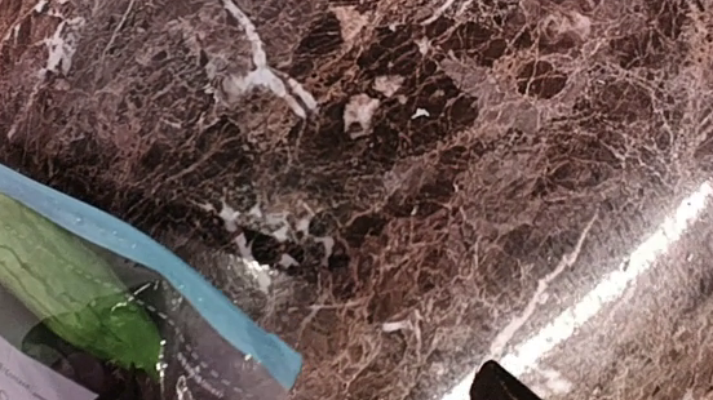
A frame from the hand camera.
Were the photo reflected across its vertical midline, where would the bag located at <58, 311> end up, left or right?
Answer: right
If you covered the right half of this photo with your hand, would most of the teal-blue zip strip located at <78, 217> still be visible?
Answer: yes
